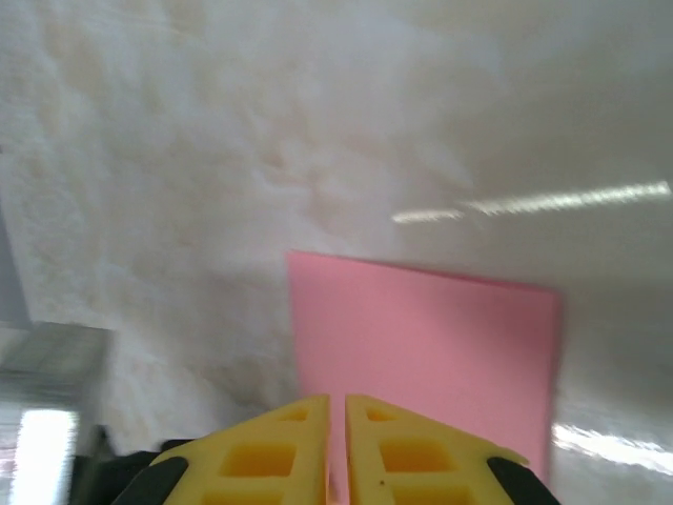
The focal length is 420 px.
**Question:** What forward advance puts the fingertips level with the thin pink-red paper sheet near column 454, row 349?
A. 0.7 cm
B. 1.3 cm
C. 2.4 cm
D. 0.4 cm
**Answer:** C

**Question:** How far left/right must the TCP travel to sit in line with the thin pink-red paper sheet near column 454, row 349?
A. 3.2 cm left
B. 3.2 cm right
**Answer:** B

